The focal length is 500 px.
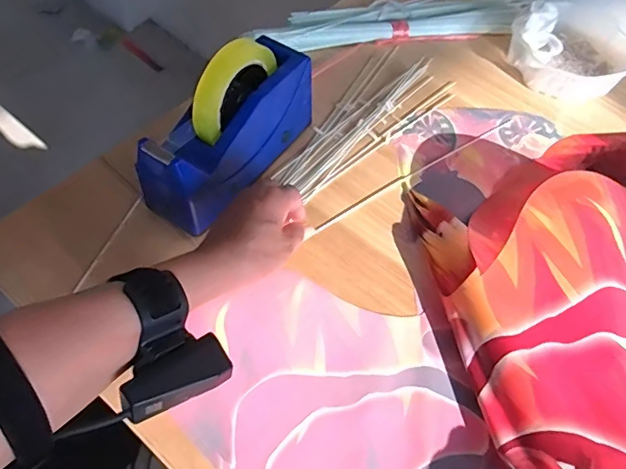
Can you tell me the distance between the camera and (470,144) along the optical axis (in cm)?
59.0

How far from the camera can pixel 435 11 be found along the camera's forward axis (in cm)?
70.4

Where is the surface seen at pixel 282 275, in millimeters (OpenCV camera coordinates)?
(-28, 39, 472)

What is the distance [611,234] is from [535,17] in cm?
33.9

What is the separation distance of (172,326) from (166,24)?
49.37 inches

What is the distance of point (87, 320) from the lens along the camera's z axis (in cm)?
30.1

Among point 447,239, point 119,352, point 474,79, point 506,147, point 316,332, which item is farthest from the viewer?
point 474,79

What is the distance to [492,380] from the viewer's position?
0.41 meters

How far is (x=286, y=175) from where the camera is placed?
21.39 inches

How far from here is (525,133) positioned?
1.971 ft

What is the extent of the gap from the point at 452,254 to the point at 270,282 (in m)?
0.18

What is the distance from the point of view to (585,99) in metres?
0.63

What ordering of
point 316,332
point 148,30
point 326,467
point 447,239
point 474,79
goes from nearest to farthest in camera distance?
point 326,467, point 316,332, point 447,239, point 474,79, point 148,30

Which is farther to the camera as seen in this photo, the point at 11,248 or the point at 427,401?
the point at 11,248

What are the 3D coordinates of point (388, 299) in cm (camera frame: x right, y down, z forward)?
(7.2, 6.2, 47.4)

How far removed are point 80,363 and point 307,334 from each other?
20.1 centimetres

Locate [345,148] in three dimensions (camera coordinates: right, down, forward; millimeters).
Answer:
(37, -99, 572)

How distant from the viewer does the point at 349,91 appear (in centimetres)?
62.0

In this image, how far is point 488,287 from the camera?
1.405ft

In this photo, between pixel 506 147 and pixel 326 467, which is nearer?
pixel 326 467

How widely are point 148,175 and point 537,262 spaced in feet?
1.18

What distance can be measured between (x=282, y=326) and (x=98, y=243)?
20.1 centimetres

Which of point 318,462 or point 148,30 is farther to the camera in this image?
point 148,30
